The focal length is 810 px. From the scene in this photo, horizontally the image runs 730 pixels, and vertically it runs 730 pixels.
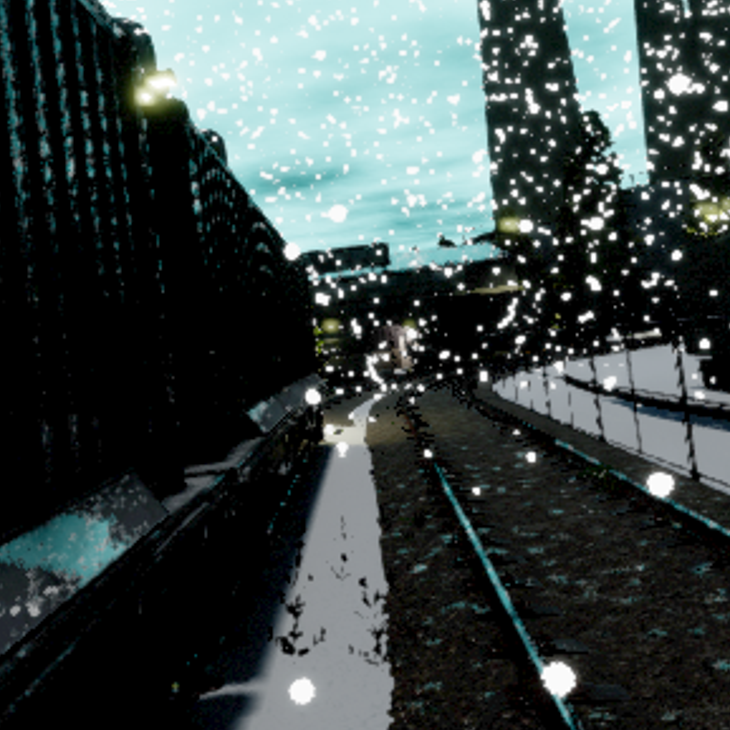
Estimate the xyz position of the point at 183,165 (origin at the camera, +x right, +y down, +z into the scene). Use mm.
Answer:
(-1338, -1463, 5774)

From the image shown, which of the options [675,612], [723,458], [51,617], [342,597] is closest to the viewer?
[51,617]

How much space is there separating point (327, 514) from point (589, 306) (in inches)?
1881

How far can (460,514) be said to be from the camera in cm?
895

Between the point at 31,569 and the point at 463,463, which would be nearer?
the point at 31,569

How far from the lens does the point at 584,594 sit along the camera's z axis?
21.8ft

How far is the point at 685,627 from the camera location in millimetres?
5769

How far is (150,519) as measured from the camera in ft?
12.0

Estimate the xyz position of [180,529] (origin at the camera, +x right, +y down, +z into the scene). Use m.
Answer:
(-0.92, 0.80, 4.01)

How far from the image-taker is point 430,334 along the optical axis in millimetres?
46455

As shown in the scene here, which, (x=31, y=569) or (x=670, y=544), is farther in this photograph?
(x=670, y=544)

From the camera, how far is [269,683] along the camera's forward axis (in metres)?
5.44

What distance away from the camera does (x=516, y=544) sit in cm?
834

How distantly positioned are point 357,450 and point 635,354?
91.7 ft

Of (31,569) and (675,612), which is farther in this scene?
(675,612)

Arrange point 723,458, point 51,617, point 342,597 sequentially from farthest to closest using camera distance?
point 723,458
point 342,597
point 51,617

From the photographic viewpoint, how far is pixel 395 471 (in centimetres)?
1390

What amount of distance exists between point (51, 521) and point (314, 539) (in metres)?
6.60

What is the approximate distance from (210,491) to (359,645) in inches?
85.4

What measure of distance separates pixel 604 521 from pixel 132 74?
6.71m

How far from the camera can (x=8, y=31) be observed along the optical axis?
3070 millimetres

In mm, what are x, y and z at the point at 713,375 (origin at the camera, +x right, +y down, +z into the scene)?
(8755, 209, 20844)

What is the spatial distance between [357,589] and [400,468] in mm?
6545
